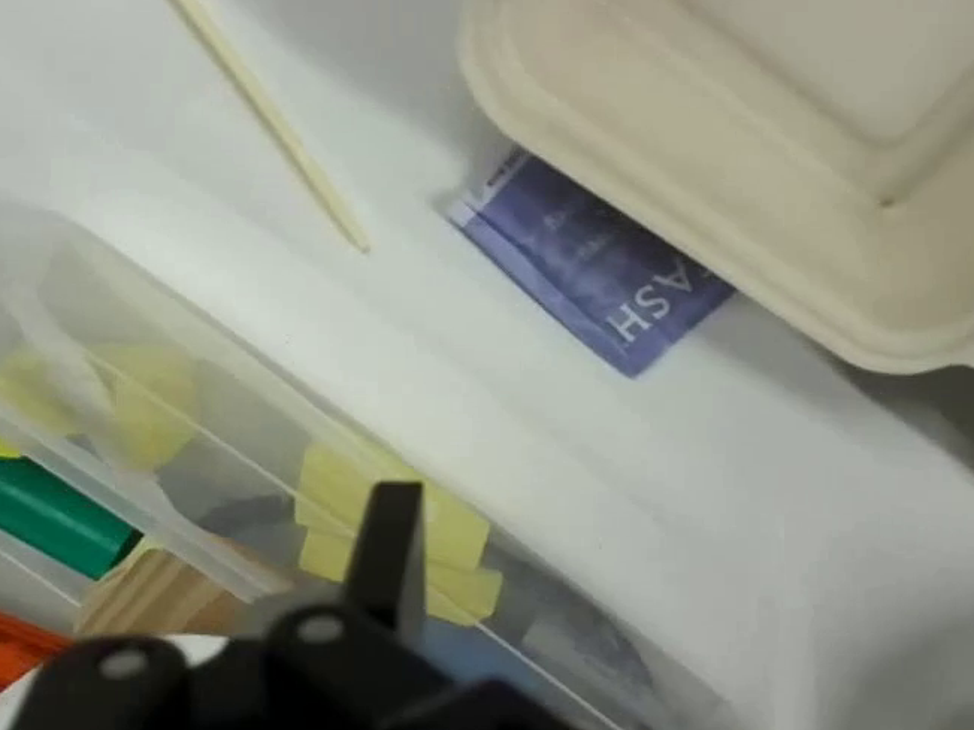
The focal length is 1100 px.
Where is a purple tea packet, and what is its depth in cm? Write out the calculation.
Position in the image: (626, 291)
Edges: (484, 182), (683, 335)
Apparent size = √((683 - 484)² + (335 - 182)²) = 251 px
Physical size ≈ 7.4 cm
Distance = focal length × physical size / apparent size = 1100 × 7.4 / 251 = 32.4 cm
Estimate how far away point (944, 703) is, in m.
0.377
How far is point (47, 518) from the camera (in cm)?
36.7
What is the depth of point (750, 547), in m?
0.362
